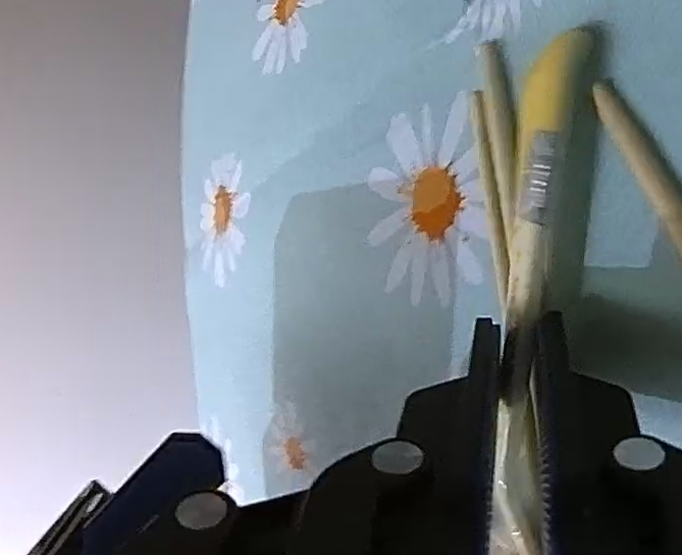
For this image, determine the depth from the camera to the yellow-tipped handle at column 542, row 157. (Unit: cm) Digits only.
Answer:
12.1
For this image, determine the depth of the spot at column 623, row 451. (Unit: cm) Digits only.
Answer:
7.8
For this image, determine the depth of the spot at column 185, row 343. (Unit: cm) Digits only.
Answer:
144.2
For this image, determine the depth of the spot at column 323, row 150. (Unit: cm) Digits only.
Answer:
21.1
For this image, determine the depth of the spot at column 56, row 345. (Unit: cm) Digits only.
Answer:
126.9
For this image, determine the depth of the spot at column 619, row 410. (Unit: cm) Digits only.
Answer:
9.1
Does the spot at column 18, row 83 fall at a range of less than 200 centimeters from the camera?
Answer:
Yep.
